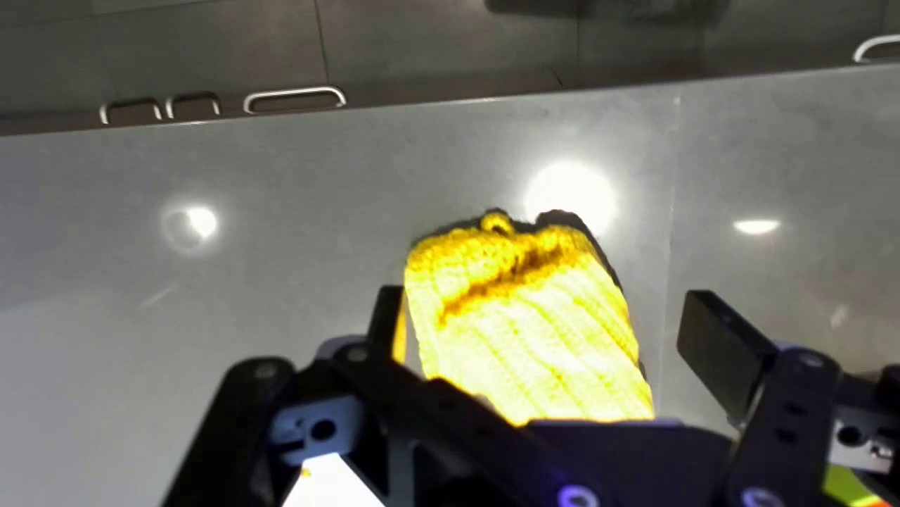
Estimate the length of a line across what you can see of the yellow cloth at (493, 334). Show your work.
Actual span ≈ 16.0 cm
Opposite edges: (420, 352), (625, 302)
Apparent span = √((625 - 420)² + (352 - 302)²) = 211 px
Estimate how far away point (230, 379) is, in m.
0.10
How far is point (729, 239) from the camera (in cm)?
35.9
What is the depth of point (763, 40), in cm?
107.5
